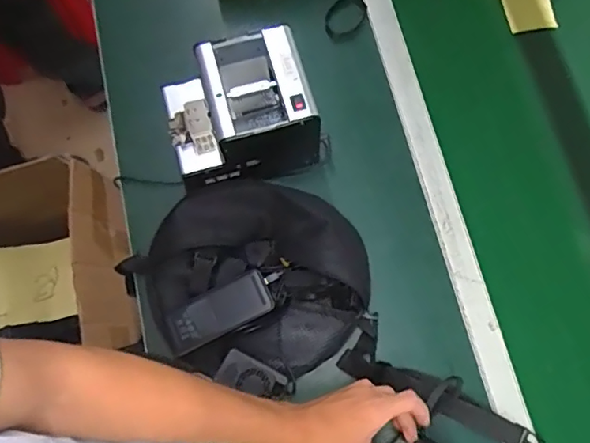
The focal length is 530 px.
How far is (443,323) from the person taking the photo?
26.52 inches

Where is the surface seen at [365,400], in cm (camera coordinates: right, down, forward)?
(7.0, 17.8, 52.3)

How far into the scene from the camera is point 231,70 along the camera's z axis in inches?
26.21

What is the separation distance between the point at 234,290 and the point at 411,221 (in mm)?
260

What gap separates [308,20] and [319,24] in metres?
0.018

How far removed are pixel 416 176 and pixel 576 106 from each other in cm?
29.1

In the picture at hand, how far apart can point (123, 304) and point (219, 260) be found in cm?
26.9

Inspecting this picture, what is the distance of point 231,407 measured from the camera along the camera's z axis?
1.576 feet

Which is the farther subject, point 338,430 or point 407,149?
point 407,149

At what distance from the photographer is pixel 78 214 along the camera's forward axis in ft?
2.773

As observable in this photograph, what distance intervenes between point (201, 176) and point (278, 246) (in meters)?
0.128

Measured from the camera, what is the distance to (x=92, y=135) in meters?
1.562

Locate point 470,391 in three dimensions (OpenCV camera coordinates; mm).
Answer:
(216, 209, 641)

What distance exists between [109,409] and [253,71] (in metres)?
0.428

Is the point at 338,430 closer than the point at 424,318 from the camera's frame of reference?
Yes

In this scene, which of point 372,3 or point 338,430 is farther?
point 372,3

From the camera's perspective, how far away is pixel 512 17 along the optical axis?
30.33 inches

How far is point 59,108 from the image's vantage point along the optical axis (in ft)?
5.024

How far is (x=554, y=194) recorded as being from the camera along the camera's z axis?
81.0 centimetres

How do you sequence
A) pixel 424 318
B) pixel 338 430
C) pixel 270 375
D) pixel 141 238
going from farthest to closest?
1. pixel 141 238
2. pixel 424 318
3. pixel 270 375
4. pixel 338 430

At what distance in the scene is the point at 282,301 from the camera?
2.196 feet

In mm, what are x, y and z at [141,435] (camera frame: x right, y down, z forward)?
(-127, 178, 448)

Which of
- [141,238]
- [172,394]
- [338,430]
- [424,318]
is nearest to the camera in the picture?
[172,394]
